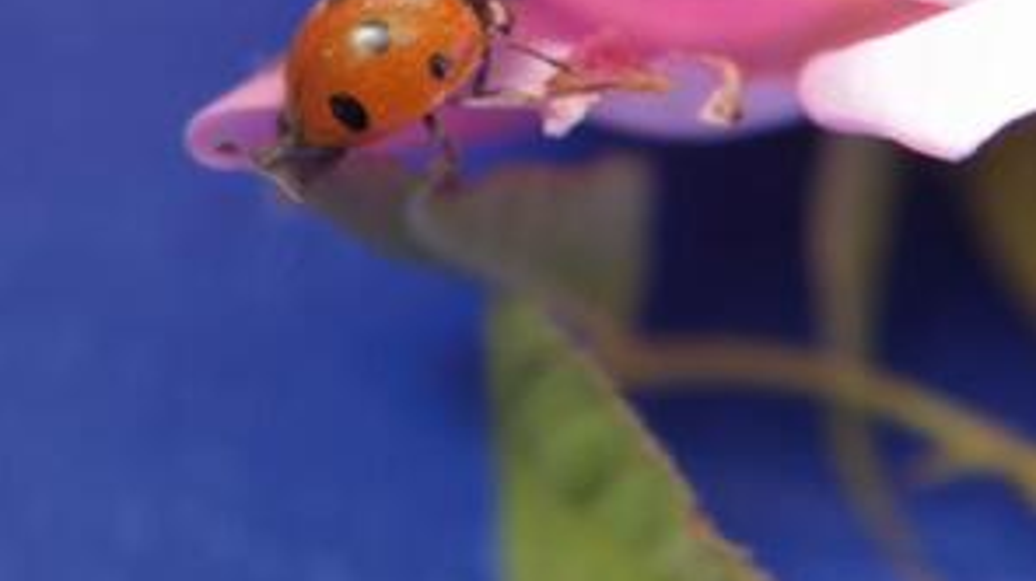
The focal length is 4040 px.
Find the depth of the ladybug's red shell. about 10.9cm
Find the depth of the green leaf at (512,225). about 12.6cm
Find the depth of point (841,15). about 11.5cm
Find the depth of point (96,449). about 13.1cm
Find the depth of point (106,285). about 13.5cm
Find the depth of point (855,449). about 13.3cm
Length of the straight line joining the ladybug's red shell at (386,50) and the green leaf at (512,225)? about 1.8cm
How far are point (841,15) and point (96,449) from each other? about 3.2cm
